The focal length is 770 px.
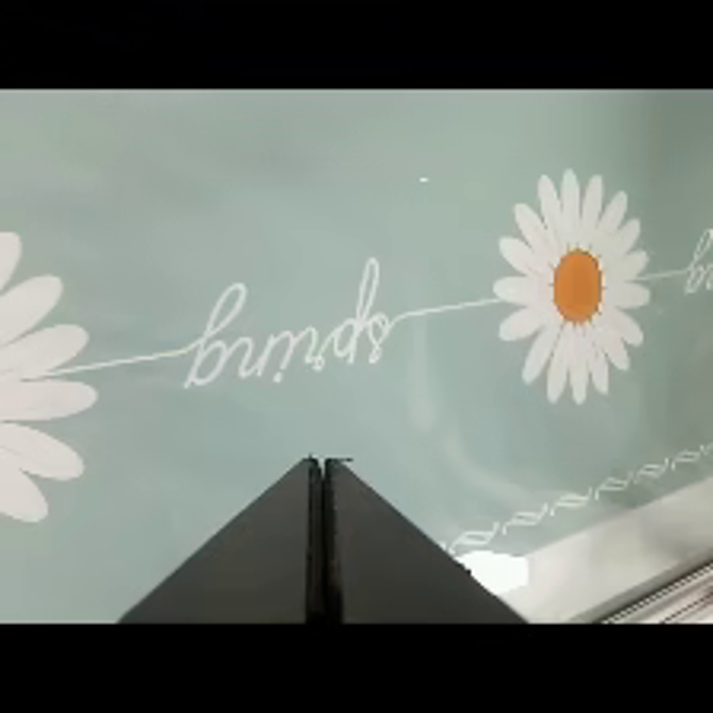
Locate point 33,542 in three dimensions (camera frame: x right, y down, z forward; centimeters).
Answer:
(-10.0, 5.8, 25.5)

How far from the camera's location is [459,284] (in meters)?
0.349

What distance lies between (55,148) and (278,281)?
0.305 feet

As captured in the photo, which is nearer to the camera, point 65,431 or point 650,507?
point 65,431

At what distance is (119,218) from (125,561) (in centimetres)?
12.1

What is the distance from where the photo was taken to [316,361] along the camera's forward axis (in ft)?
1.018

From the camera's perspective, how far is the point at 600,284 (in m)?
0.402

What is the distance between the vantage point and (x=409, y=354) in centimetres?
33.6

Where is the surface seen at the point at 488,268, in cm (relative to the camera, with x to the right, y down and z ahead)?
(7.3, -4.7, 35.8)

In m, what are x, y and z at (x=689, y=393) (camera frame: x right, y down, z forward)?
(0.212, 0.014, 0.453)

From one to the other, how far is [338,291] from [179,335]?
71 millimetres

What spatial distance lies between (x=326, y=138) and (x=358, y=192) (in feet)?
0.083

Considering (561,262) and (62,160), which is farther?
(561,262)

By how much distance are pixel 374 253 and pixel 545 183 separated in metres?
0.111

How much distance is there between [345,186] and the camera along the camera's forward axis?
0.312 metres

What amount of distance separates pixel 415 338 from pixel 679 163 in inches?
8.35

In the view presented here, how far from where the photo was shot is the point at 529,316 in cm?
37.5

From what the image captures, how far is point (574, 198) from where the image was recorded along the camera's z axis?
1.269 feet

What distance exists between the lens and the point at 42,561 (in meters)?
0.257

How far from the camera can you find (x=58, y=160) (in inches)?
9.87

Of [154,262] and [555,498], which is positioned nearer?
[154,262]
